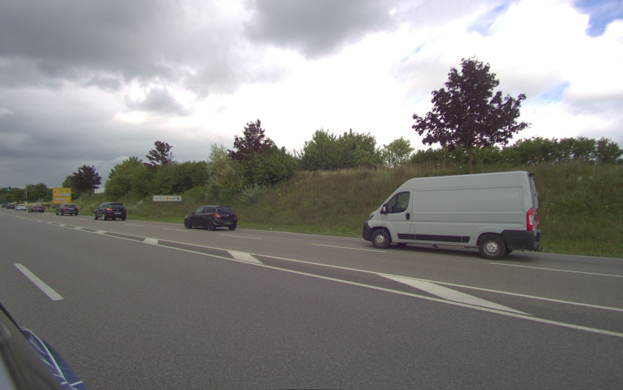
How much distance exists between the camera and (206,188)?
123 feet

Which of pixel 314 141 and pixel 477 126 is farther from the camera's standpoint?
pixel 314 141

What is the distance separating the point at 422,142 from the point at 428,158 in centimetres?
747

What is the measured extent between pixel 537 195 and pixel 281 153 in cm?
2561

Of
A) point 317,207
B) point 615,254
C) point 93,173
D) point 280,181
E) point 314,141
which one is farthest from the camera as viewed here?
point 93,173

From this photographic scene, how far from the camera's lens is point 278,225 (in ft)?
77.0

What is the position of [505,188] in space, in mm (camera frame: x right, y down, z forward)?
(5500, -154, 8974)

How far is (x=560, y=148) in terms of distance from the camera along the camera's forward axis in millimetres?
20183

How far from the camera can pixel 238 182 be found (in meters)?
33.2

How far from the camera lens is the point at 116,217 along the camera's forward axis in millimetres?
29402

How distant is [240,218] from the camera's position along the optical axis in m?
19.0

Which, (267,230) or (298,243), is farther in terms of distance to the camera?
(267,230)

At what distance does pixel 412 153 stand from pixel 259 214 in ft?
49.8

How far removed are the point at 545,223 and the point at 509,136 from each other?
1292 cm

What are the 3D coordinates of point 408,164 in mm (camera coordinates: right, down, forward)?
(8929, -2510, 28342)

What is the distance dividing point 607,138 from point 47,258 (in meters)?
27.3

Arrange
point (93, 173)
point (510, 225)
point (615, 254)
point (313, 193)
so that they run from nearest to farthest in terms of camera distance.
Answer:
point (510, 225)
point (615, 254)
point (313, 193)
point (93, 173)

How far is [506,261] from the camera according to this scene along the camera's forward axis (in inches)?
345

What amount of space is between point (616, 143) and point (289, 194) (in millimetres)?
21360

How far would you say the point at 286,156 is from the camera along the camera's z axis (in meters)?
31.5

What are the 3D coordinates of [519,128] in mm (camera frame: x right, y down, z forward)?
(11970, -3568, 18235)

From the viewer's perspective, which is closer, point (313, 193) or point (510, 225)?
point (510, 225)

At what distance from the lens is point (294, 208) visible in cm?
2479
